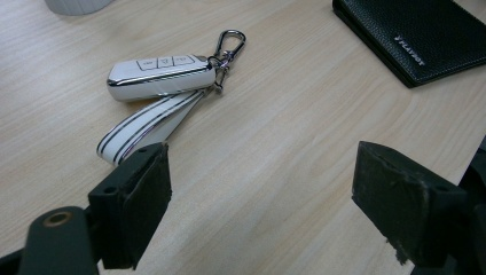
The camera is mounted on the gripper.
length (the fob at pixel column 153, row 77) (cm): 6.5
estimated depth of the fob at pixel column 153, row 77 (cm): 15.2
